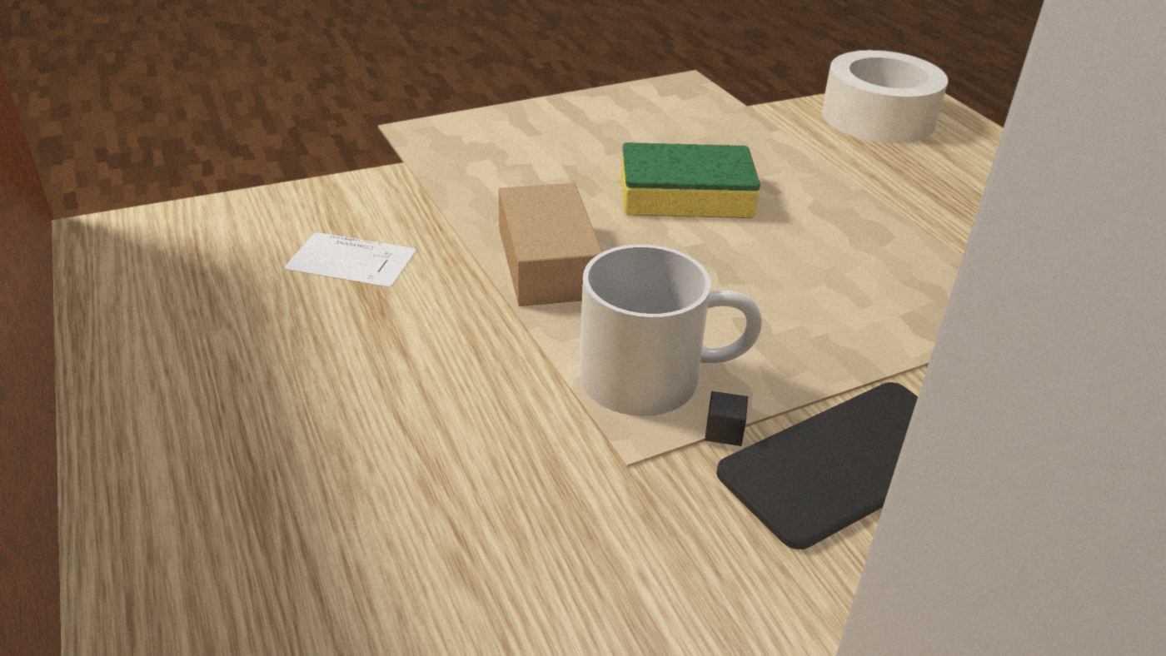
How far is the card located at (351, 259) beyond the block located at (726, 418) as seen from the camera? Approx. 164 millimetres
How far is pixel (812, 528) beyond pixel (1077, 193) as seen from the camera? Approx. 318 millimetres
How far is the box located at (546, 241) beyond pixel (832, 512) as seen from the camera? Approx. 153 millimetres
How far is pixel (851, 32) beyond pixel (625, 260) as seen from the camera? Approx. 2316 millimetres
